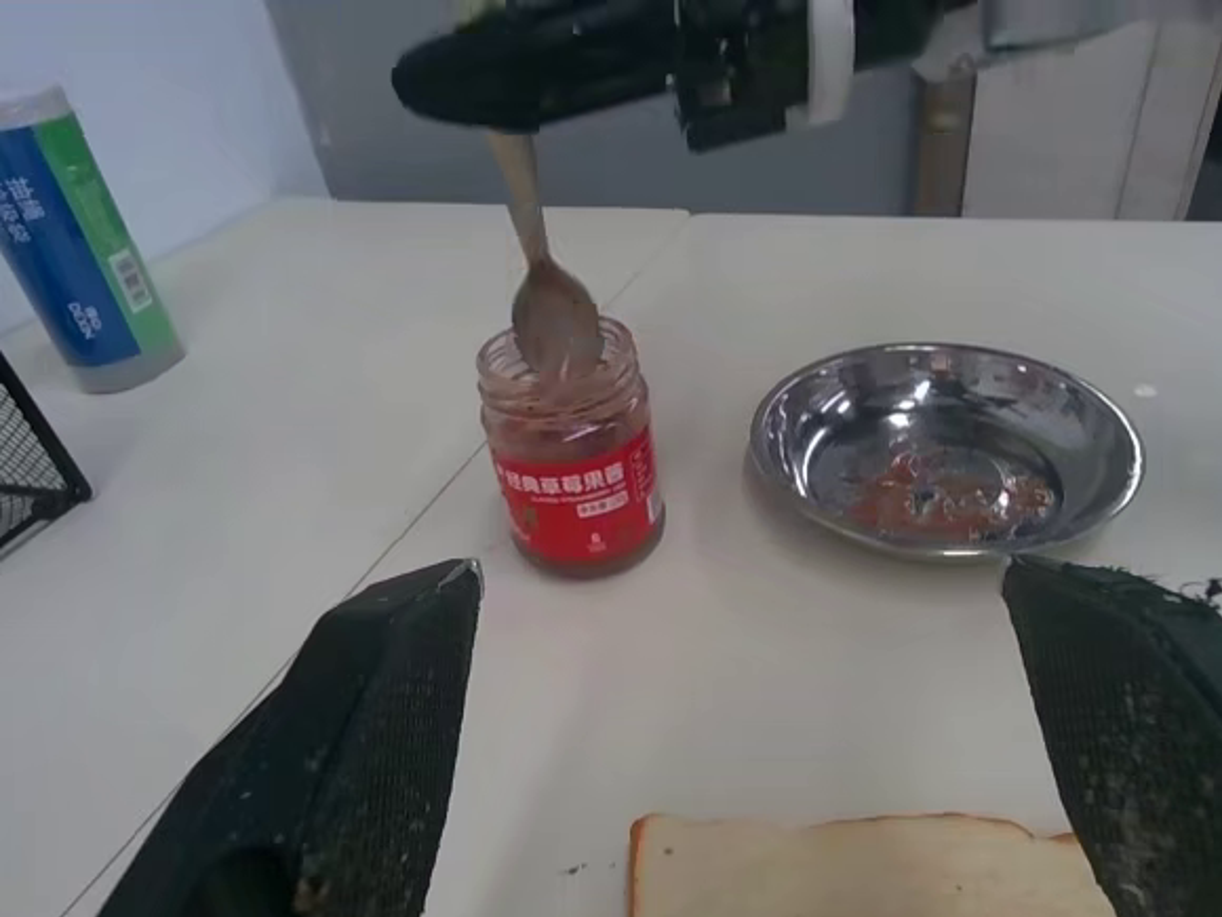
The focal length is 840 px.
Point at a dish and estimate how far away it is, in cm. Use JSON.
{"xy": [944, 447], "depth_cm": 35.0}
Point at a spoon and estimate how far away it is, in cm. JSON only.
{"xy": [540, 270], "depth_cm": 25.4}
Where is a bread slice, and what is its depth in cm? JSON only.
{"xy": [877, 913], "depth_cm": 19.3}
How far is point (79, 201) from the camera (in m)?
0.476
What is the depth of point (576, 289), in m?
0.264
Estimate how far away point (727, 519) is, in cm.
33.3
